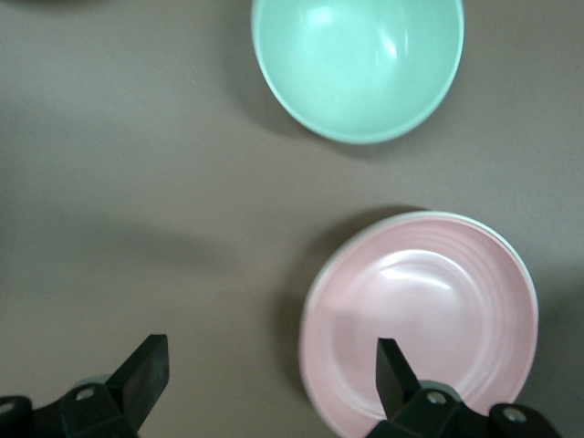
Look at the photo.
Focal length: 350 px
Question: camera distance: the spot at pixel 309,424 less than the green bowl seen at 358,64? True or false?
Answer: False

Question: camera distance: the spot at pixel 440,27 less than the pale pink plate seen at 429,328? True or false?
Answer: True

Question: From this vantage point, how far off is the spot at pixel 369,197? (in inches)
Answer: Close to 11.4 in.

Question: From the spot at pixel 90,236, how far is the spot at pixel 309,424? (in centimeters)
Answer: It's about 24.6 cm.

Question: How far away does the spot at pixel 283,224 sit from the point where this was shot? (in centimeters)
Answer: I'd estimate 28.6 cm.

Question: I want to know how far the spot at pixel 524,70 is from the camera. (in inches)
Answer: Around 11.3 in.

